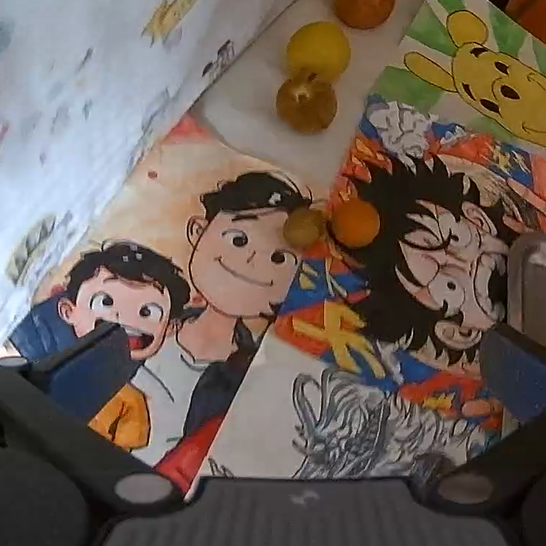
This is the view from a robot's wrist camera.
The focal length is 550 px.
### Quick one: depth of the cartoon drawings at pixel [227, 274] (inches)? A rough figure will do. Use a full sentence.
Looking through the camera, the cartoon drawings at pixel [227, 274] is about 14 in away.

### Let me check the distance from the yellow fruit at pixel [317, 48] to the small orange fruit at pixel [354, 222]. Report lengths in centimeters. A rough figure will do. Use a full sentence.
The vector from the yellow fruit at pixel [317, 48] to the small orange fruit at pixel [354, 222] has a length of 16 cm.

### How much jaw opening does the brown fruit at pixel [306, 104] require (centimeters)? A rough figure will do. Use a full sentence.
To grasp the brown fruit at pixel [306, 104], the gripper must open about 5 cm.

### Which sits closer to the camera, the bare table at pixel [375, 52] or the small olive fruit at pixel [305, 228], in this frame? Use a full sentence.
Comparing how far the bare table at pixel [375, 52] and the small olive fruit at pixel [305, 228] are from the camera, the nearer is the small olive fruit.

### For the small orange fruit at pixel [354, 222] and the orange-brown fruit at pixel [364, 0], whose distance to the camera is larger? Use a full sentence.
When the small orange fruit at pixel [354, 222] and the orange-brown fruit at pixel [364, 0] are compared by camera distance, the farther is the orange-brown fruit.

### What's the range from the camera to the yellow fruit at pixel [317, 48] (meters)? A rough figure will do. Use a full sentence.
Measured from the camera, the yellow fruit at pixel [317, 48] is 0.45 m away.

